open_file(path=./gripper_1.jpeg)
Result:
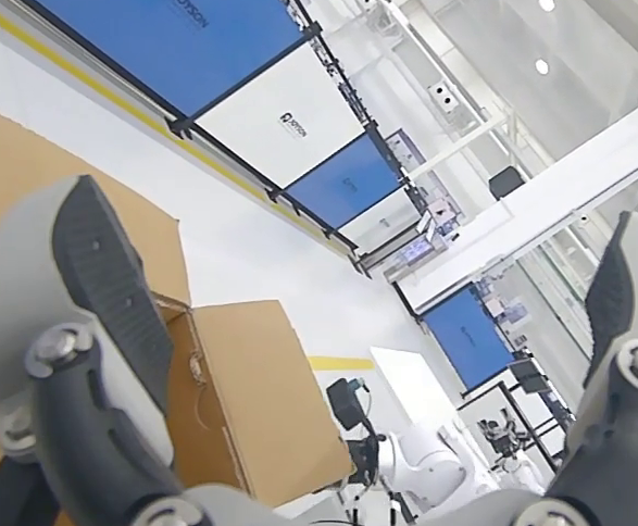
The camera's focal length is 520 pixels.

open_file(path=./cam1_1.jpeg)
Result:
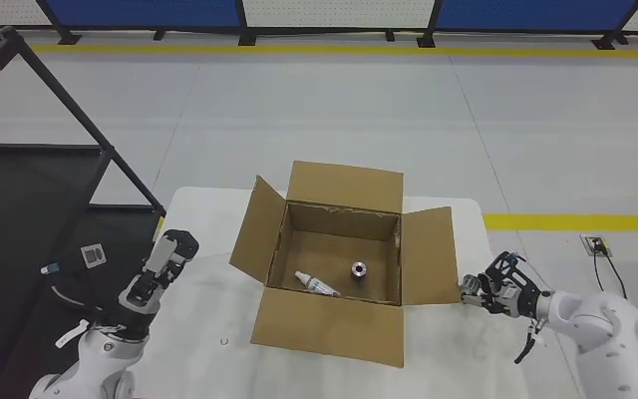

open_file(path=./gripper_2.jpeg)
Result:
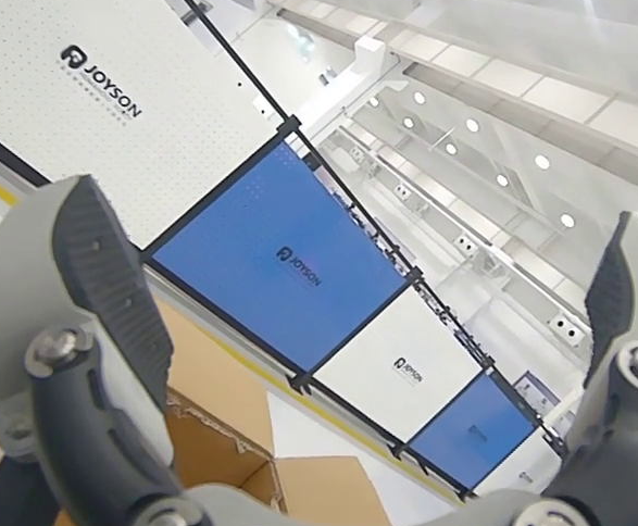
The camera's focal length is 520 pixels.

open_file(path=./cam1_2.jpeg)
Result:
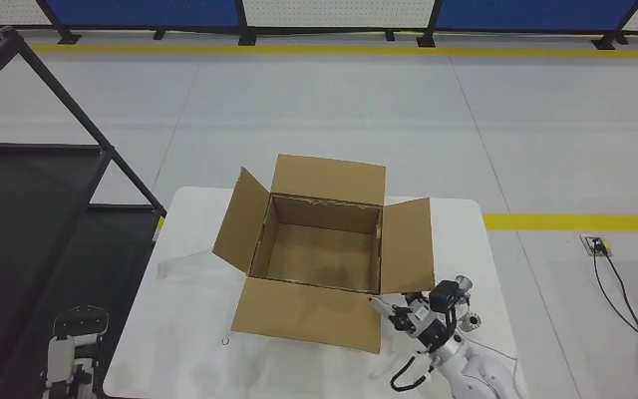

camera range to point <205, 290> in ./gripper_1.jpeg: 8.3ft.
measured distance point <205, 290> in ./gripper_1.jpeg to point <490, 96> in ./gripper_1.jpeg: 30.5ft.
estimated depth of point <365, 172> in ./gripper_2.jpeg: 44.6ft.
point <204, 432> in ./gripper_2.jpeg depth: 2.1ft.
